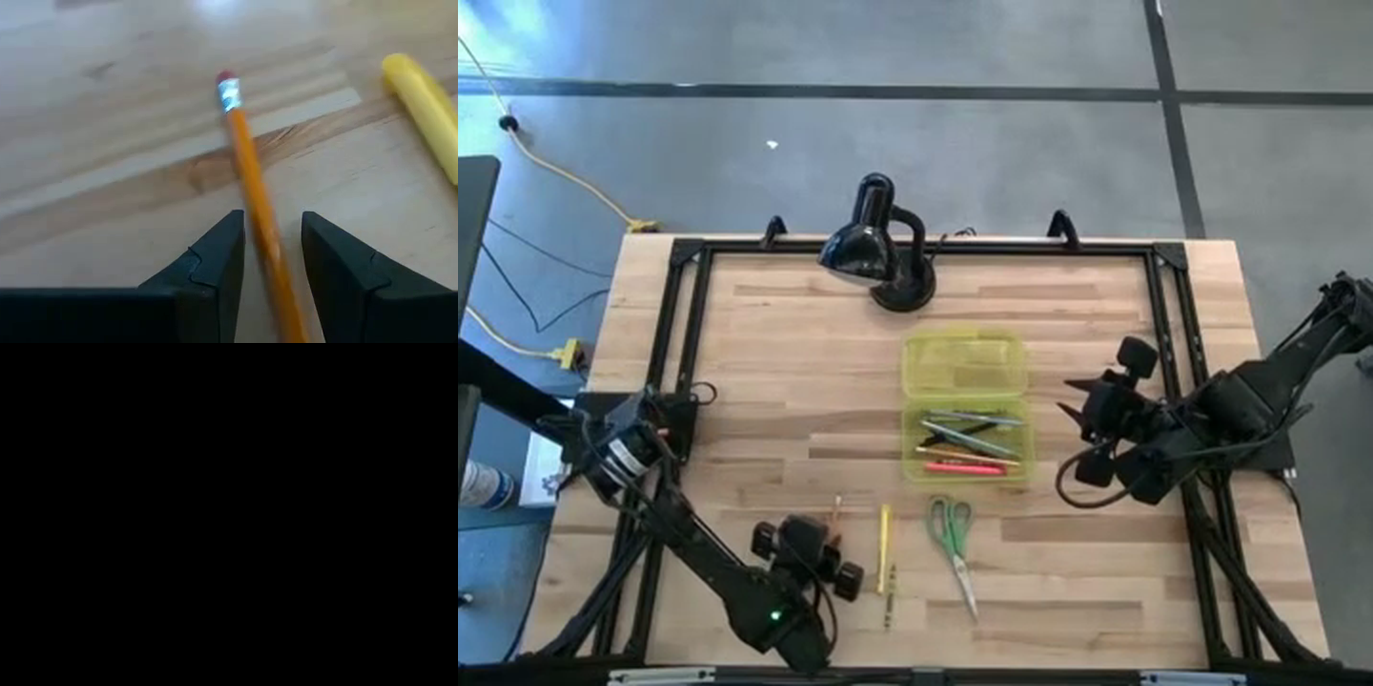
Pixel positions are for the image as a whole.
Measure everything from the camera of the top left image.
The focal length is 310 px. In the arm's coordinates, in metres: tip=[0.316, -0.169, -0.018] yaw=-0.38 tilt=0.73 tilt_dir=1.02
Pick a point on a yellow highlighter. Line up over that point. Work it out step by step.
Yellow highlighter: at (446, 143)
Where the gripper would land: (275, 228)
Error right in the picture ≈ 0.055 m
Error up in the picture ≈ 0.026 m
Picture right, in the arm's axes = (cos(yaw), sin(yaw)) = (cos(-0.38), sin(-0.38)) = (0.929, -0.371)
Picture up, in the arm's axes = (-sin(yaw), cos(yaw)) = (0.371, 0.929)
Move = error right * picture right + error up * picture up = 0.055 * (0.929, -0.371) + 0.026 * (0.371, 0.929) = (0.061, 0.004) m
Goal = tip + move = (0.316, -0.169) + (0.061, 0.004) = (0.377, -0.165) m
Length of the move = sqrt(0.061^2 + 0.004^2) = 0.061 m
Lined up before the move (within 0.02 m)? 0.061 >= 0.02, so no
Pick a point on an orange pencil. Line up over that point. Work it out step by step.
Orange pencil: at (243, 143)
Where the gripper would land: (275, 228)
Error right in the picture ≈ -0.014 m
Error up in the picture ≈ 0.025 m
Picture right, in the arm's axes = (cos(yaw), sin(yaw)) = (cos(-0.38), sin(-0.38)) = (0.929, -0.371)
Picture up, in the arm's axes = (-sin(yaw), cos(yaw)) = (0.371, 0.929)
Move = error right * picture right + error up * picture up = -0.014 * (0.929, -0.371) + 0.025 * (0.371, 0.929) = (-0.004, 0.028) m
Goal = tip + move = (0.316, -0.169) + (-0.004, 0.028) = (0.312, -0.141) m
Length of the move = sqrt((-0.004)^2 + 0.028^2) = 0.028 m
Lined up before the move (within 0.02 m)? 0.028 >= 0.02, so no
